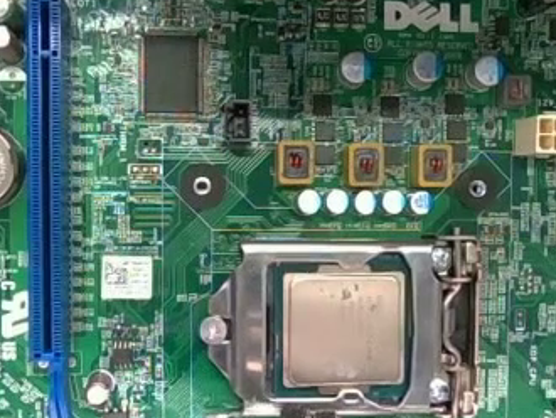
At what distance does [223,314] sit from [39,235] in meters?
0.05

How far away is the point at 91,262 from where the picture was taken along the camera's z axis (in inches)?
6.88

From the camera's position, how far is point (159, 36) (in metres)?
0.18

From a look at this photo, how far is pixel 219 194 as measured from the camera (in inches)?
6.99

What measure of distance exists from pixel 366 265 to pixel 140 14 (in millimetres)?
89

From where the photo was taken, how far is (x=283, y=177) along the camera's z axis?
17.2cm

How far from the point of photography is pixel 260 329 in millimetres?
175

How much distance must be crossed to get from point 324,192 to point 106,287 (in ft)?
0.20

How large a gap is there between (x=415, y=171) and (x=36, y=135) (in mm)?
96

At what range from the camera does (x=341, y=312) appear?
17.5 centimetres

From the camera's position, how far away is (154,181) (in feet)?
0.58

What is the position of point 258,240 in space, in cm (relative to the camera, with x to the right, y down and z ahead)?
(-0.5, 0.8, 17.8)

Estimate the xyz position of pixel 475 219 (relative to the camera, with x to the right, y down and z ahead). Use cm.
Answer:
(5.5, 0.3, 18.5)

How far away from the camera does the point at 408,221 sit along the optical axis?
7.17 inches

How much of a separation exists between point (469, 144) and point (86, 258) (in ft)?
0.35

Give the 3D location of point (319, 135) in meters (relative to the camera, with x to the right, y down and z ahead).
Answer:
(0.011, -0.020, 0.180)

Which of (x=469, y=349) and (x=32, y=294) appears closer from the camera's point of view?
(x=32, y=294)

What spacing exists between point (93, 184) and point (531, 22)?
12.8 cm

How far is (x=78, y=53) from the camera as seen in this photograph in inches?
6.84
